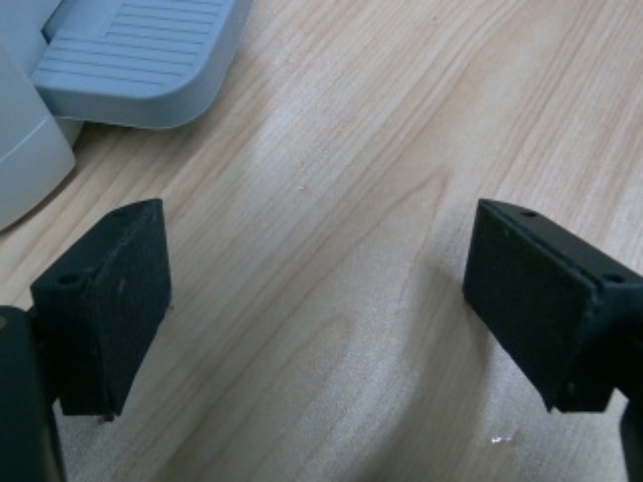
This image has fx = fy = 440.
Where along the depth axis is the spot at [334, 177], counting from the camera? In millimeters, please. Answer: ~119 mm
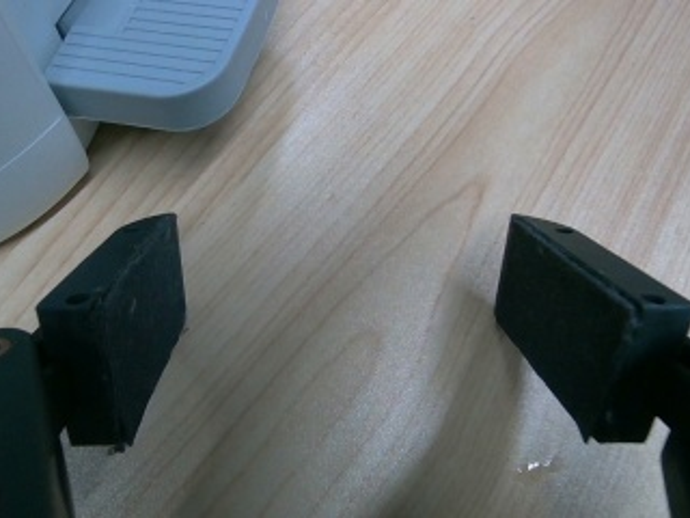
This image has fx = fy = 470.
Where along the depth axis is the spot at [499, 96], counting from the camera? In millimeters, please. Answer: ~136 mm
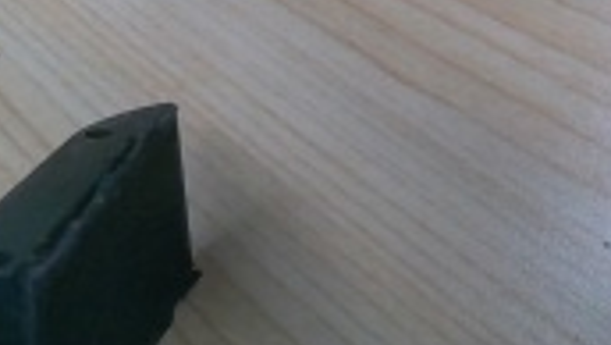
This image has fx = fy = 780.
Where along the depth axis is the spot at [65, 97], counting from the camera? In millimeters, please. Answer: ~120 mm
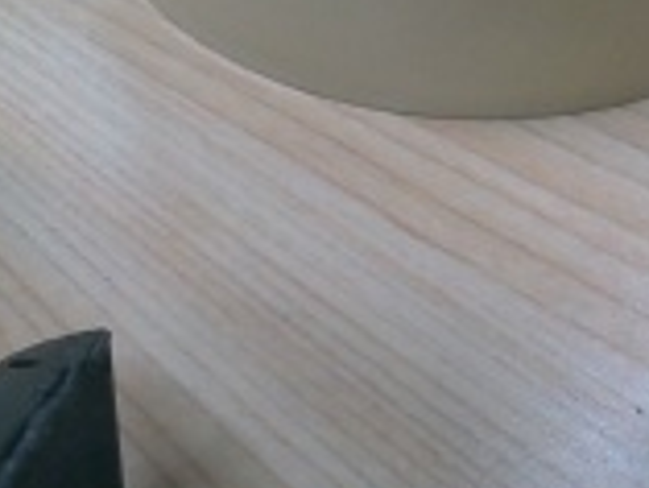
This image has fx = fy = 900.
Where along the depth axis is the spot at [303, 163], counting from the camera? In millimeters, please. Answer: ~131 mm
